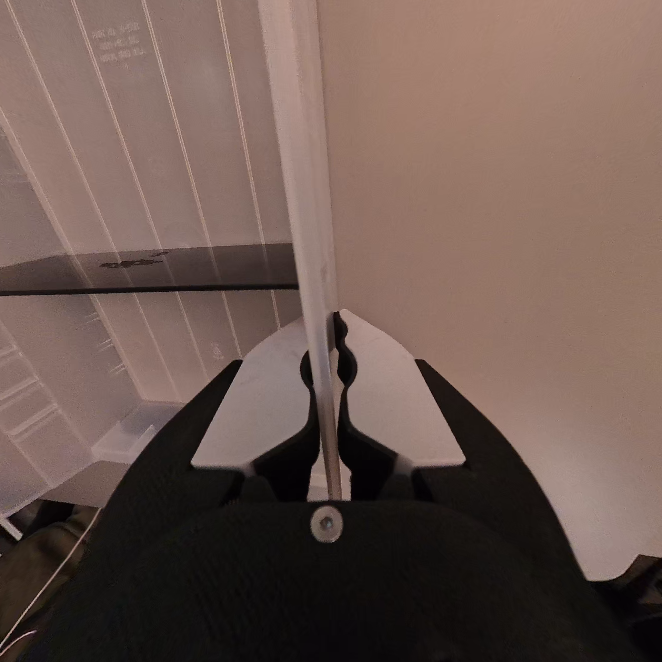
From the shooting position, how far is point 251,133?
0.138 m

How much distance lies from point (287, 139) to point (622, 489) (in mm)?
311

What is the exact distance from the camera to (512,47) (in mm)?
111

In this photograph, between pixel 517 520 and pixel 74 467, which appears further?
pixel 74 467

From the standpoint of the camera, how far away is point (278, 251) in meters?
0.148

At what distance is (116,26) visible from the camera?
12.7 centimetres

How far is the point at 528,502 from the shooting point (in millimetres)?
57

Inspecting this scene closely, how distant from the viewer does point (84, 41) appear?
129 millimetres

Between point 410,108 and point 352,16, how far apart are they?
41 mm

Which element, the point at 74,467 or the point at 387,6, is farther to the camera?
the point at 74,467

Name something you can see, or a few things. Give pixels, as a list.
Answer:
- similar band (143,269)

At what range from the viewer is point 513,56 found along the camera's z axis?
112mm

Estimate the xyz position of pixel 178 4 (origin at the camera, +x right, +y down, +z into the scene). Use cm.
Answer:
(-6.6, -14.2, 12.1)

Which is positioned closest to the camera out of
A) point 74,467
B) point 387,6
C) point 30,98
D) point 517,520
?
point 517,520

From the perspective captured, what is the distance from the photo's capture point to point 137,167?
0.152 m

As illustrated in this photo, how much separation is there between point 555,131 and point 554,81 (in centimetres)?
1.8

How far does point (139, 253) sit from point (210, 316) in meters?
0.055

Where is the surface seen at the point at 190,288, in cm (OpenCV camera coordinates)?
(-6.0, -1.8, 11.8)
